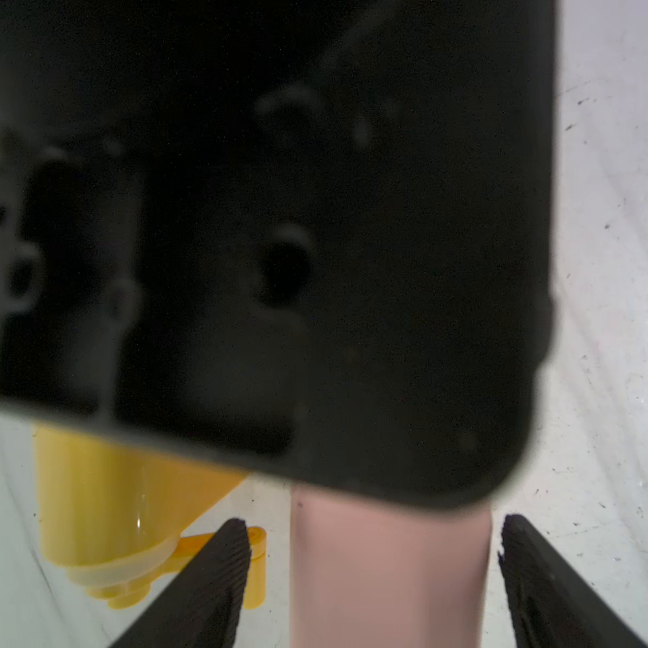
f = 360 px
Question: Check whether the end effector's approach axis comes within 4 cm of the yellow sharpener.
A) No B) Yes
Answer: A

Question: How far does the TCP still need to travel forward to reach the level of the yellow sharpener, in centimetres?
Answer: 1.5 cm

